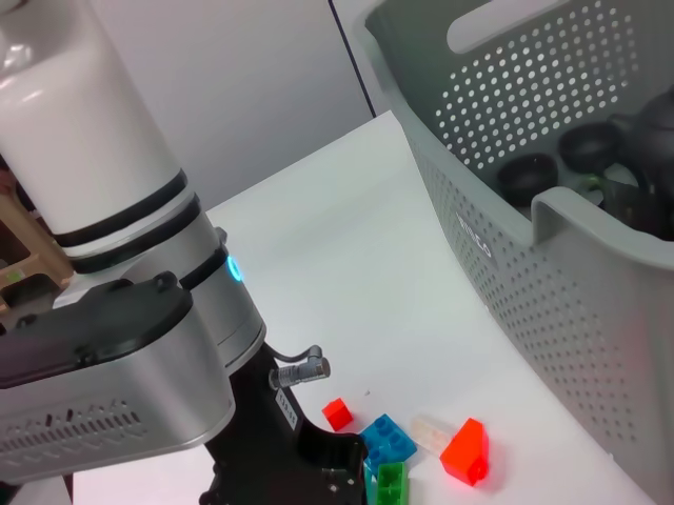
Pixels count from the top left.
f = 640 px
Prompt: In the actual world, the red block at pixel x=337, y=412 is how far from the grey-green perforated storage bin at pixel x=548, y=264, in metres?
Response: 0.207 metres

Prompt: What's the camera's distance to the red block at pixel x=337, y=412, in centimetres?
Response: 42.4 centimetres

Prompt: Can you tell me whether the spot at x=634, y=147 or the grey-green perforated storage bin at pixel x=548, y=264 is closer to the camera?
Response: The grey-green perforated storage bin at pixel x=548, y=264

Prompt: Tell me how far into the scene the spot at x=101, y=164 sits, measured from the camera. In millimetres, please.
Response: 240 millimetres

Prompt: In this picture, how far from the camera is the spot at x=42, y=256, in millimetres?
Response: 2490 millimetres

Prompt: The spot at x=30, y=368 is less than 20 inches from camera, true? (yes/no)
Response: Yes

